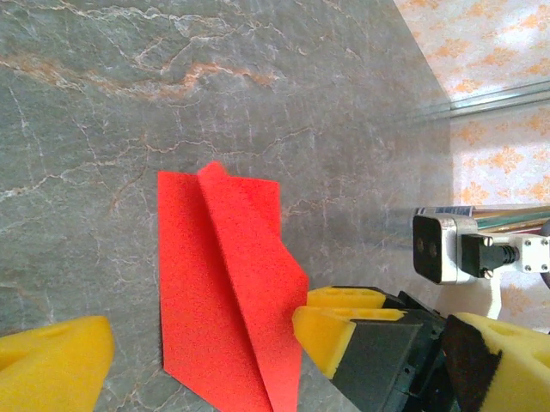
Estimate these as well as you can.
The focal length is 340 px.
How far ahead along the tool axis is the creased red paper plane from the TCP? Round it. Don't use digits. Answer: eight centimetres
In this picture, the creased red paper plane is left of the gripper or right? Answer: left
